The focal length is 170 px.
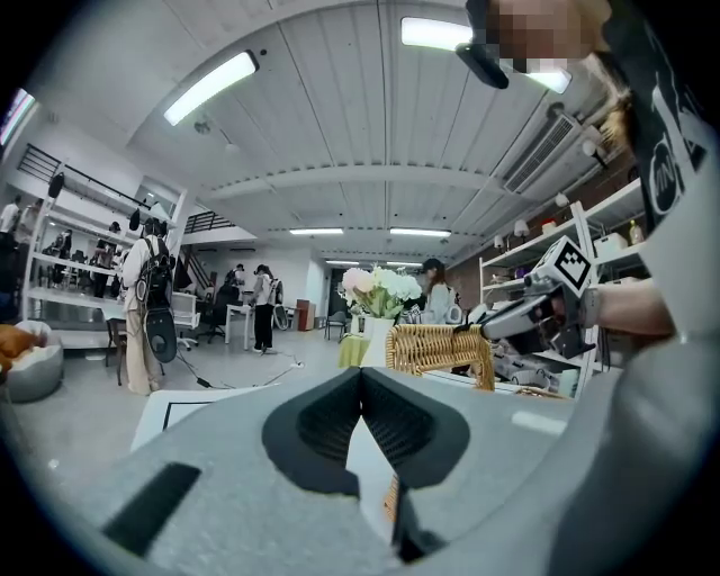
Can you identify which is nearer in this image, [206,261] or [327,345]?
[327,345]

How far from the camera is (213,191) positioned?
99.67 inches

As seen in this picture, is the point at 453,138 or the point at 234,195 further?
the point at 234,195

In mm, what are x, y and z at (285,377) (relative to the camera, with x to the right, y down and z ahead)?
(-953, 1201, 1912)

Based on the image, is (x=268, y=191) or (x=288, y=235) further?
(x=288, y=235)

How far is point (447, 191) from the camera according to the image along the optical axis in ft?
8.179

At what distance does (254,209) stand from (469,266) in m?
5.897

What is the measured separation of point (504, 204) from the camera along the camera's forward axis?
240.9 cm

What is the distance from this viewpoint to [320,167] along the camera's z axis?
2226 millimetres

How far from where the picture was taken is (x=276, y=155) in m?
1.955

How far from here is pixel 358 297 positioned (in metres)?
0.434

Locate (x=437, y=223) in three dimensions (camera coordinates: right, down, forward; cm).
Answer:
(176.9, -138.9, 357.6)

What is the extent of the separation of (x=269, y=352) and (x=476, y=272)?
17.380 ft

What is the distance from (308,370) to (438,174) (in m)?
3.330

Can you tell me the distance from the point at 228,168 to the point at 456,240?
524.6 cm

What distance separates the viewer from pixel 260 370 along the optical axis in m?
1.962

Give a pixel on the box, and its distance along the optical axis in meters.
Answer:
[439, 348], 0.204 meters

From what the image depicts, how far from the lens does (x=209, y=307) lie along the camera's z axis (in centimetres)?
274.4
